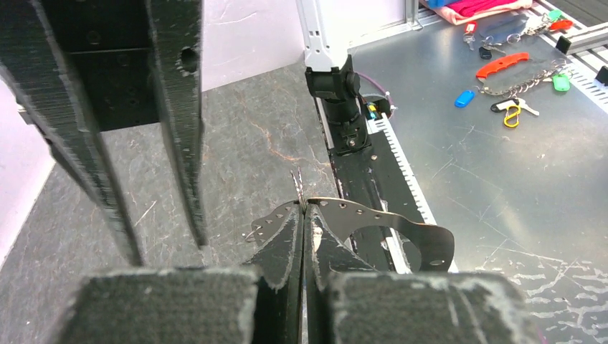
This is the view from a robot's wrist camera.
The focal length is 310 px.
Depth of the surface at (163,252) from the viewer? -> 55.6cm.
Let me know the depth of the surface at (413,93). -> 65.1cm.
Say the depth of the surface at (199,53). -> 12.6cm.
